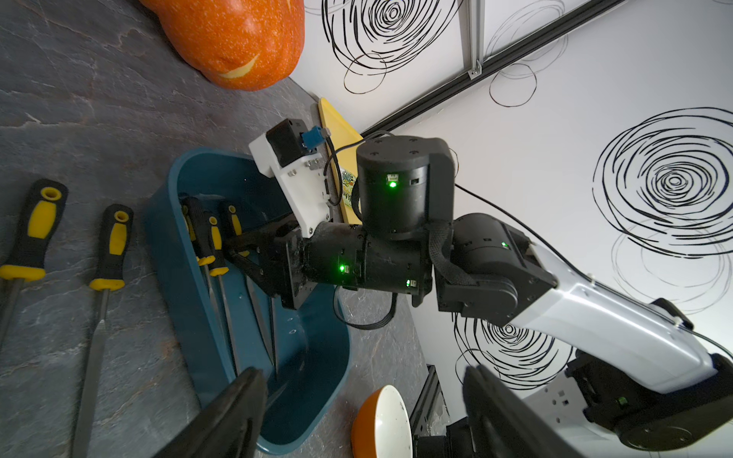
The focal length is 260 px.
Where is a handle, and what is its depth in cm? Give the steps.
Pixel: (115, 231)
Edge pixels: (106, 289), (122, 205)
Span in the image = √((122 - 106)² + (289 - 205)²) = 86 px
Physical span ≈ 6.0 cm
Depth = focal length × physical span / span in the image = 260 × 6.0 / 86 = 18.1 cm
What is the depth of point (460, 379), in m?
0.750
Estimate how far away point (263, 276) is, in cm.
24.0
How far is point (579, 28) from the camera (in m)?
0.676
